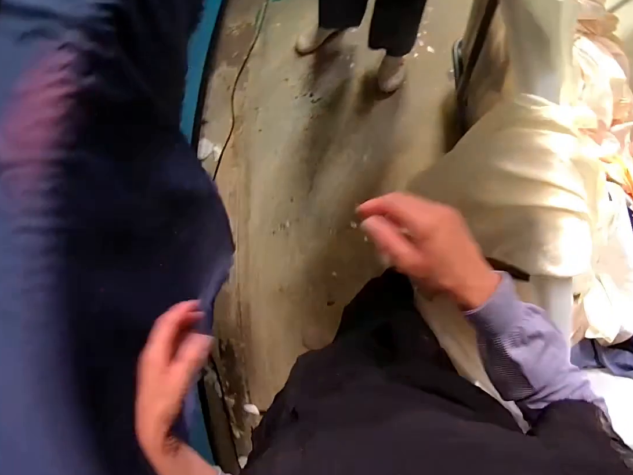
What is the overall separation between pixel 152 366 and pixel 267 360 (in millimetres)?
983

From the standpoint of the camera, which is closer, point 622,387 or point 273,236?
point 622,387

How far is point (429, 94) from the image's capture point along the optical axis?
1.21 meters

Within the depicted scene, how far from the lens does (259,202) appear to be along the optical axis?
127.2 cm

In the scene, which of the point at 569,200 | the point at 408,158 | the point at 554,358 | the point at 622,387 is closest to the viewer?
the point at 554,358

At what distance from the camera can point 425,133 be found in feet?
4.02

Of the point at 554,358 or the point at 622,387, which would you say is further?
the point at 622,387

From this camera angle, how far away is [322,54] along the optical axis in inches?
49.80

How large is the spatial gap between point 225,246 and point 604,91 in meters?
0.98

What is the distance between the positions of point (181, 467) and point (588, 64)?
105.7cm

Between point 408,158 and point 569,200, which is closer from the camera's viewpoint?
point 569,200

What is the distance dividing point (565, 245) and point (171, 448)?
1.727 ft

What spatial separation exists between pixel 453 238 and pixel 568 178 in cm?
23.4

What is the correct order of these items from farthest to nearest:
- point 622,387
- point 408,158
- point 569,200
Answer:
point 408,158 > point 622,387 > point 569,200

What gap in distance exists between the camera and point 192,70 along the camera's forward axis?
38.40 inches

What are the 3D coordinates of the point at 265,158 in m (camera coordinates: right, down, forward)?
(-0.193, -0.288, 1.277)

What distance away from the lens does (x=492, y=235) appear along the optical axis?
19.50 inches

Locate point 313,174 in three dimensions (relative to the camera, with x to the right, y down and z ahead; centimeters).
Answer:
(-1.7, -22.6, 127.5)

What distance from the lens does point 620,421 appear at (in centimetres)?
46.1

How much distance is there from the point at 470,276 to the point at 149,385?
0.32m

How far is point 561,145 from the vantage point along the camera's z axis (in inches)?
14.76

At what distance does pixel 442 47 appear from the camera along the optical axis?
4.038ft

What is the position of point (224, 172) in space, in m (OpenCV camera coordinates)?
(-0.346, -0.238, 1.268)
